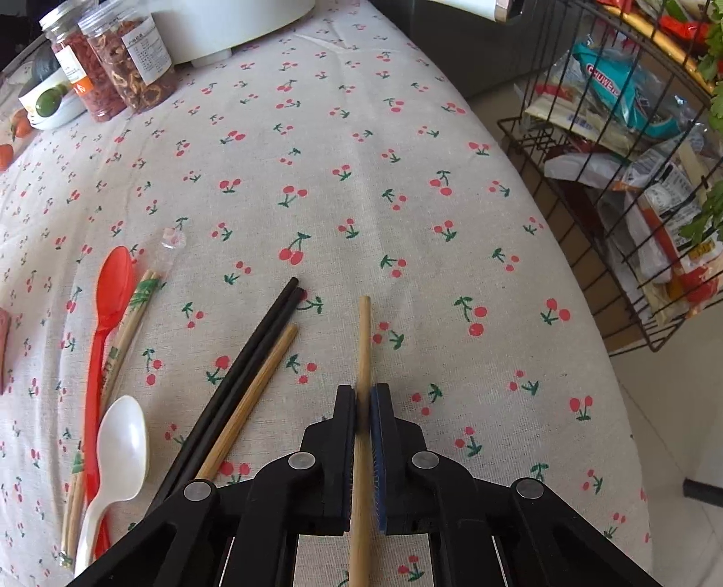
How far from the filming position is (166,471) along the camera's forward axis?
11.8 centimetres

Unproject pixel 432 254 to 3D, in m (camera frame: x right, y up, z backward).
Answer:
(0.032, 0.023, -0.154)

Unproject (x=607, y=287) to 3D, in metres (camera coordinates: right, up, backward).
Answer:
(0.246, 0.018, -0.277)

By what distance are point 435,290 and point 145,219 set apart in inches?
6.91

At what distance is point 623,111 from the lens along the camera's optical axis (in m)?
0.165

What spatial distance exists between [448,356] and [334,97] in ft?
0.622

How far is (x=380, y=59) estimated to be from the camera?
226 millimetres

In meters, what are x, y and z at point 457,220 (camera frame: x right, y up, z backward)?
(0.047, 0.042, -0.161)

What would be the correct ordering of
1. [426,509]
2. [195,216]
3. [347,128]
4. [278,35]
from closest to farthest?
[426,509] < [195,216] < [347,128] < [278,35]

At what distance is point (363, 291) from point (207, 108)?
20.2 cm

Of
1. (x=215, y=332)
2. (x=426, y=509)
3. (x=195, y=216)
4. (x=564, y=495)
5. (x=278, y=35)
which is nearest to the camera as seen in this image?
(x=426, y=509)

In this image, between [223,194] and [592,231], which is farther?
[592,231]

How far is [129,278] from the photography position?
150mm

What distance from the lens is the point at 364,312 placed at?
14.3 cm

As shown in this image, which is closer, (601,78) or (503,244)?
(503,244)

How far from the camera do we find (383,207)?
16.6cm

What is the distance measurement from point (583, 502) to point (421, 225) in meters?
0.151

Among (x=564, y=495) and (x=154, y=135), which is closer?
(x=564, y=495)

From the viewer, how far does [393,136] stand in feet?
0.613

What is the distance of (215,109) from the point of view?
0.209 meters

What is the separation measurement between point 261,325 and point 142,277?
0.083 m

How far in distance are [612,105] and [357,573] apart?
13.35 inches

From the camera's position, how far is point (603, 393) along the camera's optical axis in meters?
0.123
